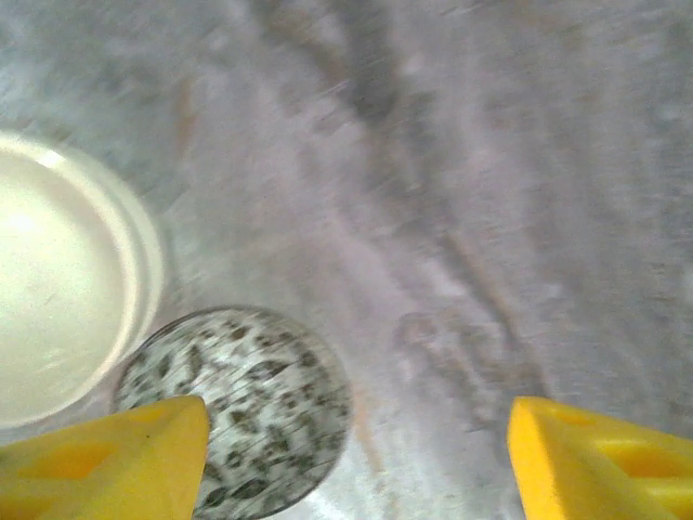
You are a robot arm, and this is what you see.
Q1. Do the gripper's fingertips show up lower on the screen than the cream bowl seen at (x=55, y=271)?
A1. yes

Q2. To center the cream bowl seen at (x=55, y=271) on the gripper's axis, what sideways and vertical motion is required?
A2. 0.159m to the left and 0.029m down

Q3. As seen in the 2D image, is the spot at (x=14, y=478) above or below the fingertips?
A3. below

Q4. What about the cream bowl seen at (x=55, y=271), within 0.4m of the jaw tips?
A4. yes

